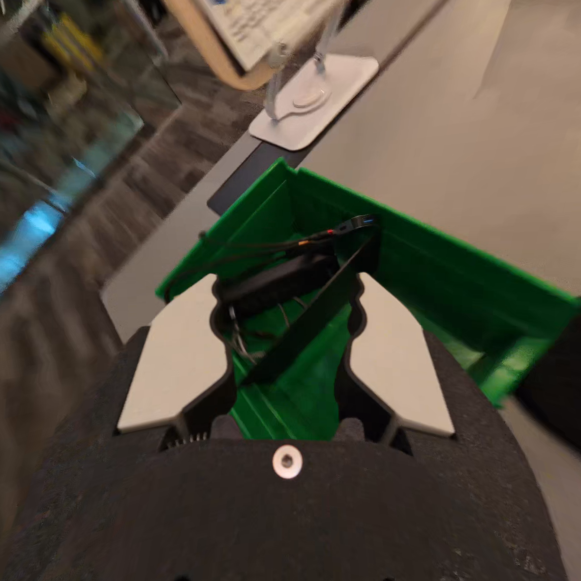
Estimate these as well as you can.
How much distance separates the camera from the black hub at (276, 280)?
28.0 cm
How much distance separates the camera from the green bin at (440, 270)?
21.1 cm
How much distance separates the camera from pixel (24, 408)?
160.9 cm
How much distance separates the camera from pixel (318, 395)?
26.8 cm
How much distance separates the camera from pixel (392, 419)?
6.1 cm
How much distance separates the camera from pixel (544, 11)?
35.0 cm
